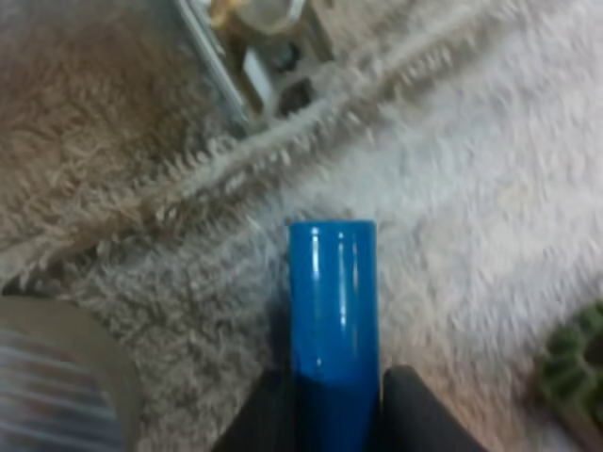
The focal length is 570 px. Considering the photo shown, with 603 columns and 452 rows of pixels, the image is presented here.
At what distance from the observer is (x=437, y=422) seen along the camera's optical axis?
0.244 ft

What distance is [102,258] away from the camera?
117 millimetres

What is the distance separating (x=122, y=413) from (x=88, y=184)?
46 mm

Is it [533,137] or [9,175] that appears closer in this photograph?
[9,175]

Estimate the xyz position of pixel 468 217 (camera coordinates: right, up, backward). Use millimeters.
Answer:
(37, 4, -136)

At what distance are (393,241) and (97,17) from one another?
7.8cm

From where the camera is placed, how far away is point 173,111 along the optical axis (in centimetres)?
11.9

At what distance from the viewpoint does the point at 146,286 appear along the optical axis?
4.72 inches

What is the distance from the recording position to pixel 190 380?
0.405 feet

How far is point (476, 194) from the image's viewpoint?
0.136 meters

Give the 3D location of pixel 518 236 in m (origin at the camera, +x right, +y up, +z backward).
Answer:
(0.050, 0.000, -0.139)

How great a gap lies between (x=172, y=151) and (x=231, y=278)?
0.097ft

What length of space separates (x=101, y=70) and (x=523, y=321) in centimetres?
11.1

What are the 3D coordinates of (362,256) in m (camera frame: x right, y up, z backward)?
(0.008, -0.003, -0.099)

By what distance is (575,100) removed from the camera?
0.141m

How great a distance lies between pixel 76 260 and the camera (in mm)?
116

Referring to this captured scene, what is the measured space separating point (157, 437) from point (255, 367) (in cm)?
2.5

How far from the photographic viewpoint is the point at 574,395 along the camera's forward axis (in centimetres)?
12.1

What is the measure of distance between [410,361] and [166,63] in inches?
3.35

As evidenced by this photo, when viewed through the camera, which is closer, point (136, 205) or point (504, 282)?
point (136, 205)
